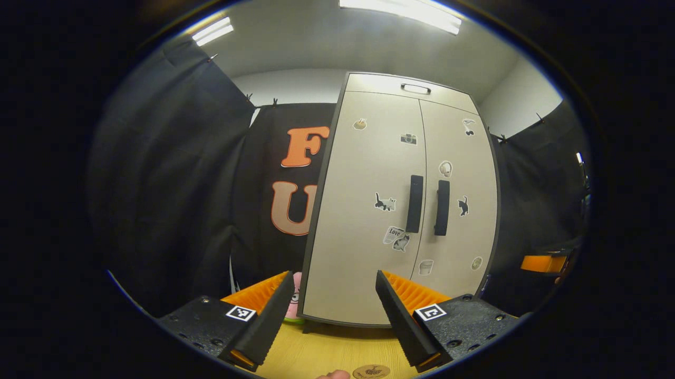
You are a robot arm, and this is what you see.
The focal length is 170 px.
Give me the range from the camera to the surface at (237,97). I need it in cm. Roughly is fine. Digits only.
73

The surface at (341,188) is how far from the camera in cm? Roughly is fine. Digits only.
37

How far is the surface at (237,97) to the surface at (447,172) in cm? Roughly is fine. Digits only.
111

Which lies at the greater depth: the surface at (417,155) or the surface at (243,117)?
surface at (243,117)

Can you tell if the surface at (203,231) is closer to the camera than the surface at (400,148)?
no

Distance of the surface at (417,155) relative to the surface at (243,117) in cm? Roughly is fine. Digits only.
102

Please estimate how far the surface at (341,188) lies from the surface at (203,231). I need it in cm. Roughly is fine. Digits only.
73

From the camera, how far is the surface at (447,172) in cm? Roughly is fine. Digits only.
33

